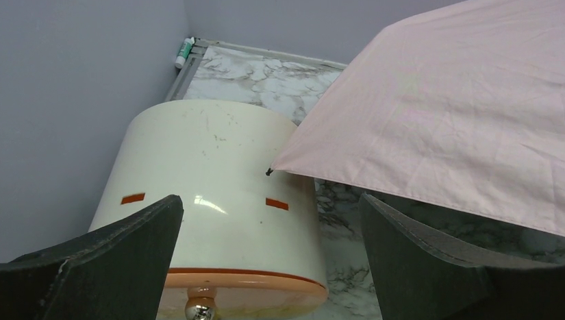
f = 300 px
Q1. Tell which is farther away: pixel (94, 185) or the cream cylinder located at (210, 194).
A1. pixel (94, 185)

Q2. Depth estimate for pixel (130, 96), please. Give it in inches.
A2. around 21.2 in

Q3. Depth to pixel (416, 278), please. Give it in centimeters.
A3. around 8.7 cm

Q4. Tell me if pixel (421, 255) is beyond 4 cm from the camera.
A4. yes

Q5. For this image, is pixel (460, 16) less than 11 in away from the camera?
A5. yes

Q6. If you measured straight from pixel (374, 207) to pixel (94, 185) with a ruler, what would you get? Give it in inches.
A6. around 19.2 in

